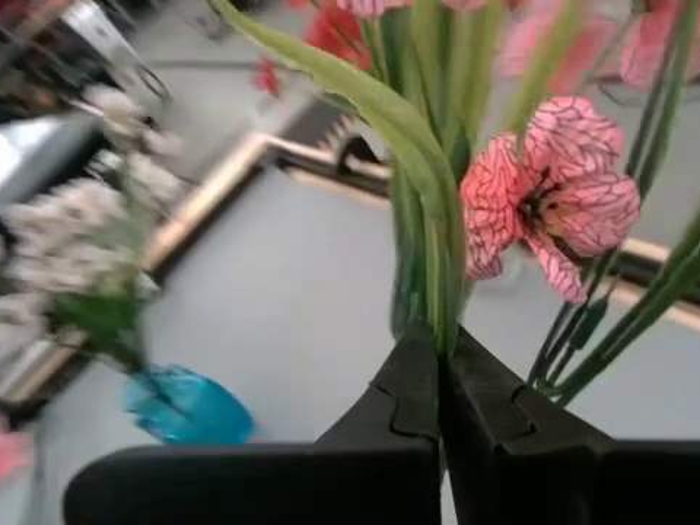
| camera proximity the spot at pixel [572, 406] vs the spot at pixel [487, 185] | the spot at pixel [487, 185] |
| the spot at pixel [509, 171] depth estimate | 0.089 m |
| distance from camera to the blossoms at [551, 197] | 0.088 m |
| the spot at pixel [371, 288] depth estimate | 0.545 m |
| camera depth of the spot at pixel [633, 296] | 0.381 m |
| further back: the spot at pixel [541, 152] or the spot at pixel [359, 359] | the spot at pixel [359, 359] |
